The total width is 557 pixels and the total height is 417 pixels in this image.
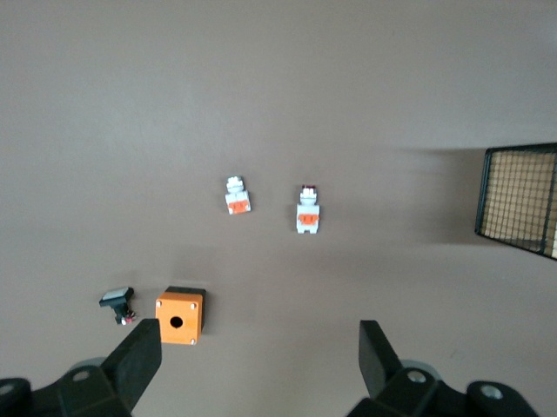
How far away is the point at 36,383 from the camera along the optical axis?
0.643 meters

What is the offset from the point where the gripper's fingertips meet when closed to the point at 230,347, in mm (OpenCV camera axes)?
(-87, 195, 477)

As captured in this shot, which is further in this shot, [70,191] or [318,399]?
[318,399]

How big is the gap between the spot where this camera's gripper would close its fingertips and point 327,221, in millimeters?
458

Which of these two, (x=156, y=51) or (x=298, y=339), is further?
(x=298, y=339)

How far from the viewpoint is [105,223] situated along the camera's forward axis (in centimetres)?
60.2

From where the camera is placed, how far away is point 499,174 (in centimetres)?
56.9

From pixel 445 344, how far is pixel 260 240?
0.410 m

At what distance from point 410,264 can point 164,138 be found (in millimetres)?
498

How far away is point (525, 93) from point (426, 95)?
0.174 metres

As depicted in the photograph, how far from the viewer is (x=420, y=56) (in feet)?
1.876

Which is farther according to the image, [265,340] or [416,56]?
[265,340]

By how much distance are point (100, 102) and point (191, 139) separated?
16.5cm

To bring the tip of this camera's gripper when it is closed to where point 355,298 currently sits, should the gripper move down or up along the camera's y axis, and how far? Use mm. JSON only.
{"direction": "down", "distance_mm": 99}

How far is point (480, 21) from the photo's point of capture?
56.6 centimetres

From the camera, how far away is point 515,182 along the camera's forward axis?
1.746 feet

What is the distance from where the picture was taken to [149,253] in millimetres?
612

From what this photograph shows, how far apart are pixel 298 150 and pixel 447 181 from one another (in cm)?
27.5

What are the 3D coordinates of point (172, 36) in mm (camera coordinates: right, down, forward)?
(-181, -295, 560)

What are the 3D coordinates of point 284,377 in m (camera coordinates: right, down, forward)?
(0.006, 0.322, 0.652)

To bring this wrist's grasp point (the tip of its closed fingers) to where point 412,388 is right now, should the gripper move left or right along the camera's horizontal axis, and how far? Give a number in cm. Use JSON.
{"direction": "right", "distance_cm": 4.9}

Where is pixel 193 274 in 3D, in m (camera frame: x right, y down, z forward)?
(-0.161, 0.114, 0.619)

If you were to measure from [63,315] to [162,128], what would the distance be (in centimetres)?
39.8

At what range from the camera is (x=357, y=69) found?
57.3 centimetres

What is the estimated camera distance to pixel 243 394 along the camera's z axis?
656 mm
